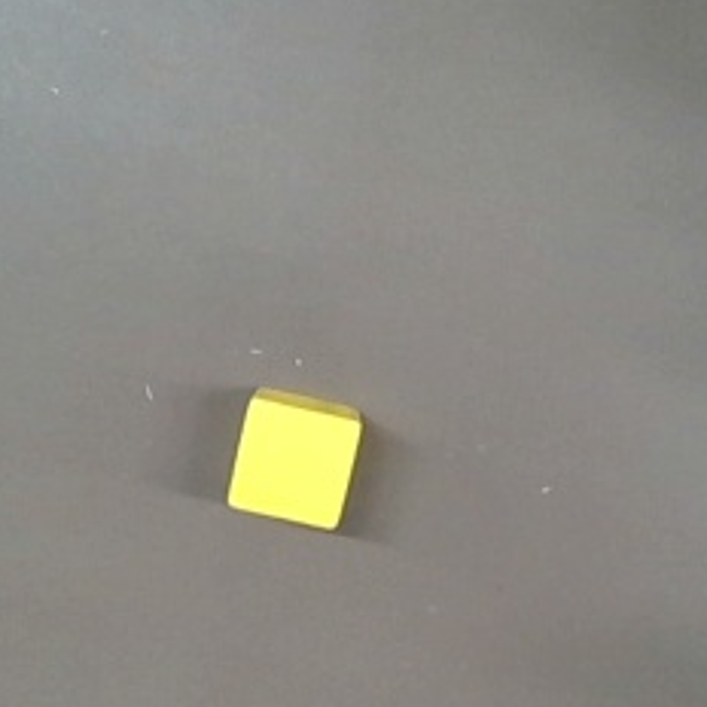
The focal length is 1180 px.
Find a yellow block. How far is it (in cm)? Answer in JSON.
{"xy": [300, 440], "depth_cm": 51.1}
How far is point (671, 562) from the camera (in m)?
0.57
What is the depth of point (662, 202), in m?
0.54
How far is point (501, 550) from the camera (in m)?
0.57
